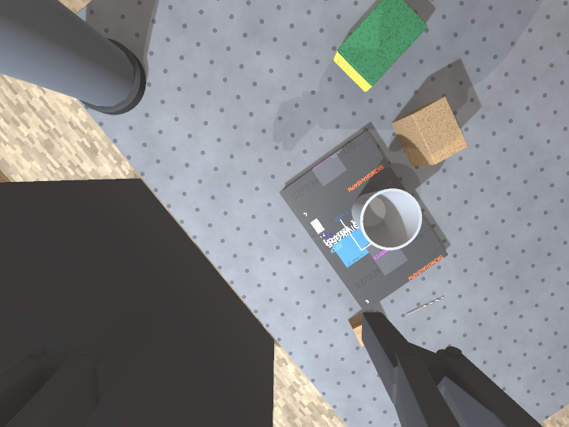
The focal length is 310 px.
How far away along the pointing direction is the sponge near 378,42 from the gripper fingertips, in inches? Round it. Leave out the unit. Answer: 11
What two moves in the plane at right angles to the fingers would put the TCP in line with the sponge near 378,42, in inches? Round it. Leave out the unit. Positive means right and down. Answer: 5, -9
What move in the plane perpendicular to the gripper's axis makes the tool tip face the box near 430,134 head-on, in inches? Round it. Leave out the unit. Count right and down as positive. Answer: 7, -4
